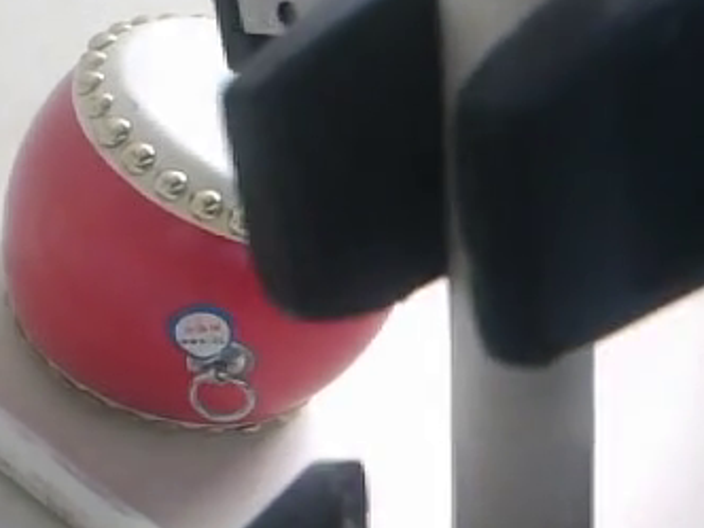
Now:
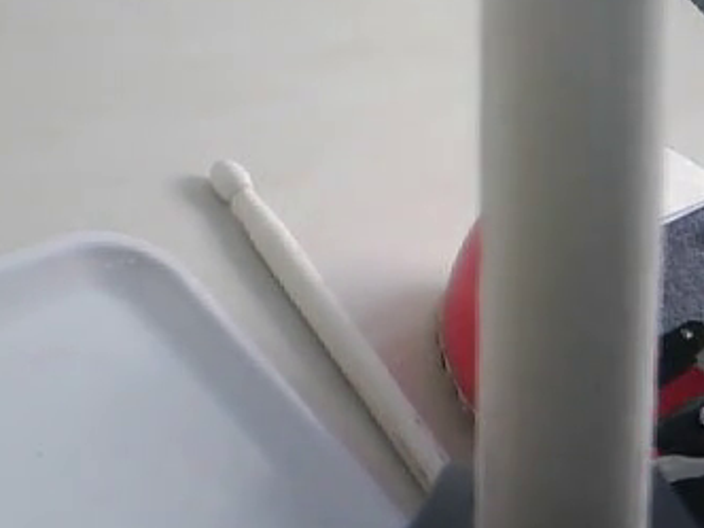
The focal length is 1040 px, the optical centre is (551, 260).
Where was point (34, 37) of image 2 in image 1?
out of view
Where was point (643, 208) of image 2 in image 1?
moved
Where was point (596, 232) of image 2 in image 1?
moved
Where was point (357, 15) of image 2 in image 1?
out of view
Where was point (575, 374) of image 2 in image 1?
moved
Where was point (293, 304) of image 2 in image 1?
out of view
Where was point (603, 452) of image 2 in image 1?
moved
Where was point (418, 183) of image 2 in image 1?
out of view
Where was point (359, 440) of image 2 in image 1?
out of view
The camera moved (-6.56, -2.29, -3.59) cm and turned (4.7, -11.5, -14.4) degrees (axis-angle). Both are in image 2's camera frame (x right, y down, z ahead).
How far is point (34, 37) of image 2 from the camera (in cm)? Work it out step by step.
In image 1: out of view, so can't triangulate
Estimated depth: about 41.3 cm
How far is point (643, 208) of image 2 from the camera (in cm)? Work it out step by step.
In image 1: it moved, so can't triangulate
Estimated depth: about 7.4 cm
